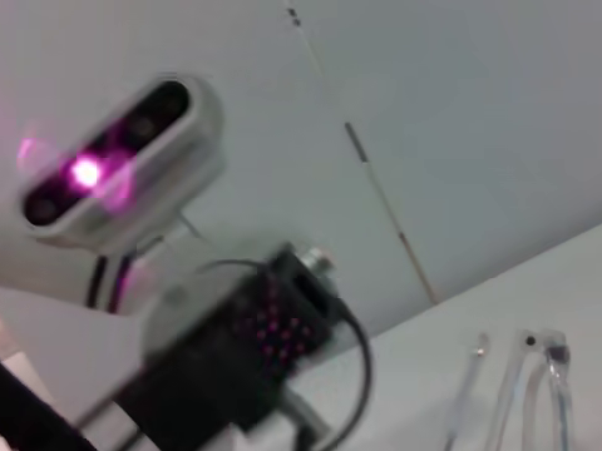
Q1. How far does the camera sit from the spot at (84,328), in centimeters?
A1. roughly 74.4 centimeters

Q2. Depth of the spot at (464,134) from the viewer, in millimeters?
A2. roughly 716 millimeters

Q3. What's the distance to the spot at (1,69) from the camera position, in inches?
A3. roughly 26.7 inches

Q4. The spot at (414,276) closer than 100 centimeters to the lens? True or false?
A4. true

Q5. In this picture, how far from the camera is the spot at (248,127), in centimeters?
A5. roughly 70.3 centimeters

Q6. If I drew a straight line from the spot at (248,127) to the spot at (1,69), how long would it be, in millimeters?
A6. roughly 216 millimeters

